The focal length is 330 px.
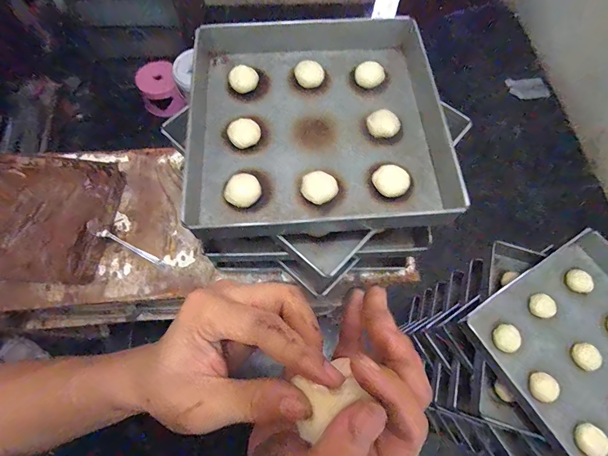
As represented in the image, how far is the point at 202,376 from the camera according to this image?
18.9 centimetres

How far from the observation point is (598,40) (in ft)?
5.39

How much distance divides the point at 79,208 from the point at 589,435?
1.20 meters

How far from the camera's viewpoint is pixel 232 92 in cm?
60.5

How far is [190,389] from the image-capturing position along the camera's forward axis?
18.6 cm

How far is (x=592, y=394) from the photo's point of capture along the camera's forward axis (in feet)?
2.36

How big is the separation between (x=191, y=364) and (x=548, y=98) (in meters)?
2.21

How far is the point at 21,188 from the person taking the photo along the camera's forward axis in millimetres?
757

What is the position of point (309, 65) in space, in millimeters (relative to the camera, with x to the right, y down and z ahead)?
(11, -309, 628)

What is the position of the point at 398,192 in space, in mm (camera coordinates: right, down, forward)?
(152, -57, 535)

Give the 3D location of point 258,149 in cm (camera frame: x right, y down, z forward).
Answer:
(-7.9, -13.4, 56.8)

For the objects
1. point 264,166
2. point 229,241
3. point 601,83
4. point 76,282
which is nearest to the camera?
point 229,241

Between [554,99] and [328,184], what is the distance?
185.3 centimetres

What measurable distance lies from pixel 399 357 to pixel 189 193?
44.5 centimetres

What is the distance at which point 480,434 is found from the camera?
1.04 m

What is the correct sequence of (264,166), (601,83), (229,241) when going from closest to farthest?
(229,241) < (264,166) < (601,83)

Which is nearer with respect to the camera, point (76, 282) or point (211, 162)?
point (211, 162)

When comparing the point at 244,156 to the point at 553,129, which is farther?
the point at 553,129

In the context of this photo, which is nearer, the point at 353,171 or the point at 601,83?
the point at 353,171

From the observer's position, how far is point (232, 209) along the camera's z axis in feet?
1.74

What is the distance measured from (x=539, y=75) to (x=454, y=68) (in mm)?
426

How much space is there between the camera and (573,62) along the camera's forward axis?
176.6 centimetres

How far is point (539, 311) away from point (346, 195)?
0.56 m
